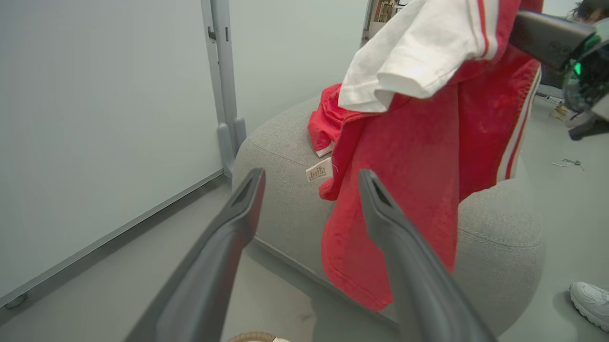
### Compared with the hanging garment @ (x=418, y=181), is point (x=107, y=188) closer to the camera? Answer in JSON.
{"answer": false}

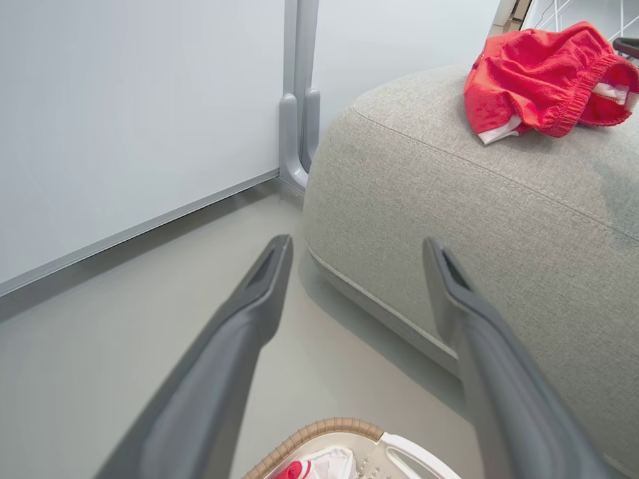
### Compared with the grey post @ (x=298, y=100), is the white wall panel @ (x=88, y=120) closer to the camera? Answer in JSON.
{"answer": true}

